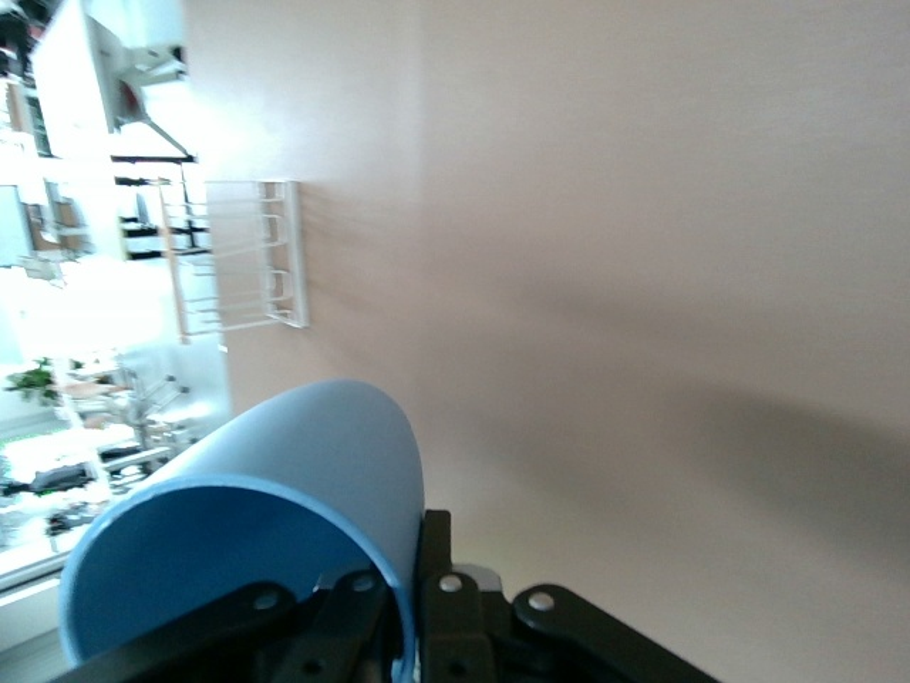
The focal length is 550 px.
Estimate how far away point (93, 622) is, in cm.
12.3
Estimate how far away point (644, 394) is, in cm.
42.2
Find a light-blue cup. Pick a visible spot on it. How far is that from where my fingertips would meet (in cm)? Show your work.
Where the fingertips would meet: pixel (422, 544), depth ≈ 16.4 cm
Light-blue cup: pixel (302, 491), depth ≈ 10.7 cm
Ahead = object depth − fingertip depth = 10.7 − 16.4 = -5.7 cm
Right of the fingertips ≈ -2.0 cm
Down from the fingertips ≈ -3.1 cm
Straight-line distance = √(ahead² + right² + down²) = √((-5.7)² + (-2.0)² + (-3.1)²) = 6.8 cm
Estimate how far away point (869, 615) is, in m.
0.333
